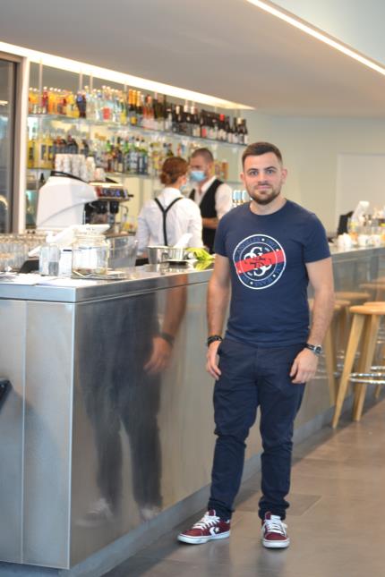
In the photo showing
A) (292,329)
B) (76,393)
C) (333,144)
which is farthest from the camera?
(333,144)

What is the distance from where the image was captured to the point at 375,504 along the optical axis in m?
4.83

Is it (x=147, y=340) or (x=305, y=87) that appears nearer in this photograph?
(x=147, y=340)

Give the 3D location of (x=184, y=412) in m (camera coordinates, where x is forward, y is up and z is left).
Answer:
(4.36, -0.52, 0.03)

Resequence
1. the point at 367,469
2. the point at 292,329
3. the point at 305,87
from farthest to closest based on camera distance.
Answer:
the point at 305,87 > the point at 367,469 > the point at 292,329

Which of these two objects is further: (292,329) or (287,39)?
(287,39)

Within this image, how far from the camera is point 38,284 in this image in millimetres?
3480

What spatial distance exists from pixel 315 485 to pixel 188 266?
1.31m

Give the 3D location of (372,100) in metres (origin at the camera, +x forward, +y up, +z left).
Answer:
(11.31, 2.03, -1.95)

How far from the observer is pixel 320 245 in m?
4.02

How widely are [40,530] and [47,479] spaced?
0.57 ft

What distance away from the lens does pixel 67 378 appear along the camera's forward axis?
3.40 meters

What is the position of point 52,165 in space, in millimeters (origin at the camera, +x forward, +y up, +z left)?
(8883, 1049, 1189)

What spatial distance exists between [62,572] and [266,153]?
68.9 inches

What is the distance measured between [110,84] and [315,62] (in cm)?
237

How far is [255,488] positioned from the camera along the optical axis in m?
5.04

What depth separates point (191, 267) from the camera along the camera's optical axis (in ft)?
15.4

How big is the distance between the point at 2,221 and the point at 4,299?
533cm

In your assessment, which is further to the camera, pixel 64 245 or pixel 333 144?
pixel 333 144

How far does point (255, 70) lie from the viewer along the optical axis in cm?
868

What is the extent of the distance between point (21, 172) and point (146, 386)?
5153 millimetres

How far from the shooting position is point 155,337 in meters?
4.05

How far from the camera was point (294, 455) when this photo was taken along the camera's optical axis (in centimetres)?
580
